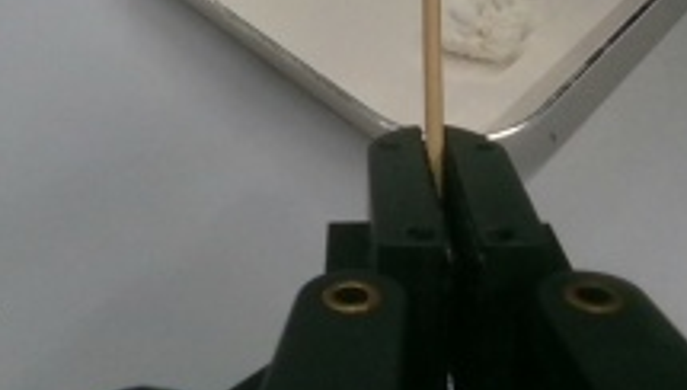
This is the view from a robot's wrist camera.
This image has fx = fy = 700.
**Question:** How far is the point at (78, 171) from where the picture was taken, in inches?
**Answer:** Estimated at 6.9 inches.

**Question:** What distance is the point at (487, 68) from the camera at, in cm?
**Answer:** I'd say 19.8 centimetres.

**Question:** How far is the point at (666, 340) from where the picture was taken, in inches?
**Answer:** Looks like 2.5 inches.

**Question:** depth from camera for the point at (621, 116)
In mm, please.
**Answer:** About 192 millimetres.

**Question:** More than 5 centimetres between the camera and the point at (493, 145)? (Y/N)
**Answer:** Y

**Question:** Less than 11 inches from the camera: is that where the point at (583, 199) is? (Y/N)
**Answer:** Y

